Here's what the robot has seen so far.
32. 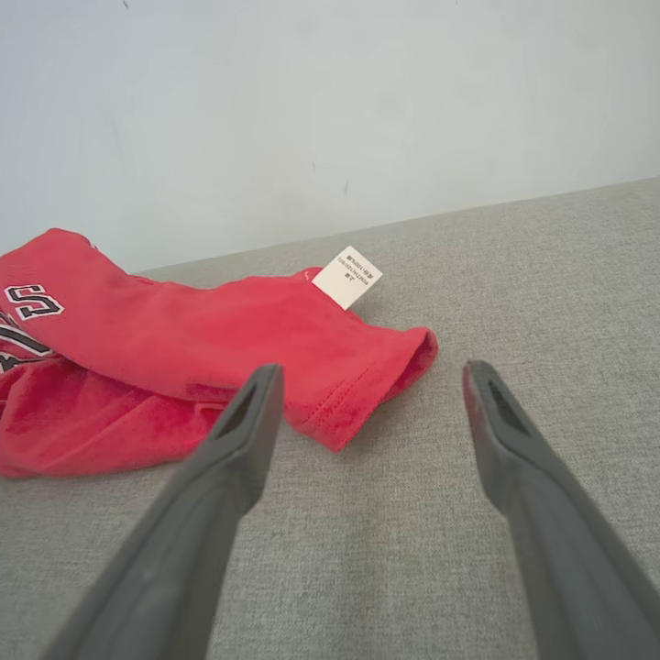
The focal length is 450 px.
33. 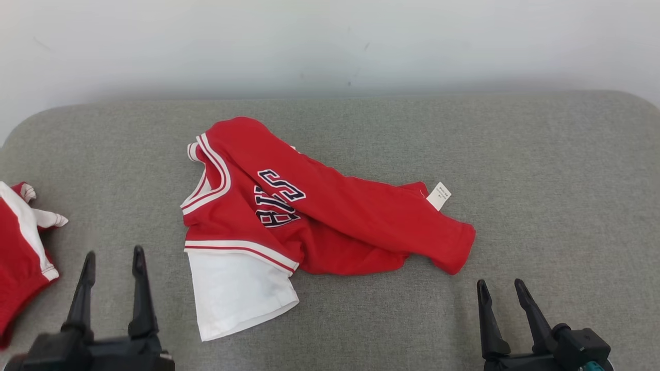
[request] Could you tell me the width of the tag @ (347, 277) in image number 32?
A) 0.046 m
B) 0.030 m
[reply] B
